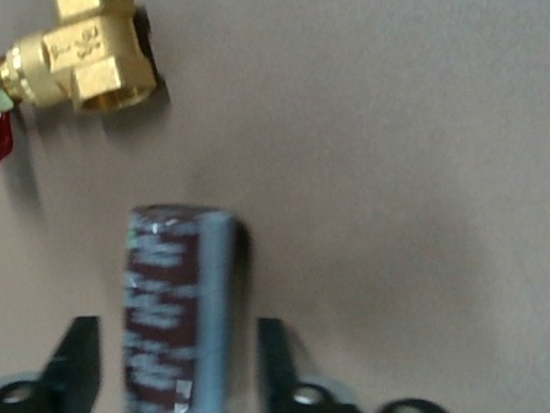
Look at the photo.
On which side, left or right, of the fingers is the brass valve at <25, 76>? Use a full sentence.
In the photo, the brass valve at <25, 76> is found to the left of the gripper.
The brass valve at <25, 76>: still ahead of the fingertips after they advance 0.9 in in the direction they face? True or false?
false
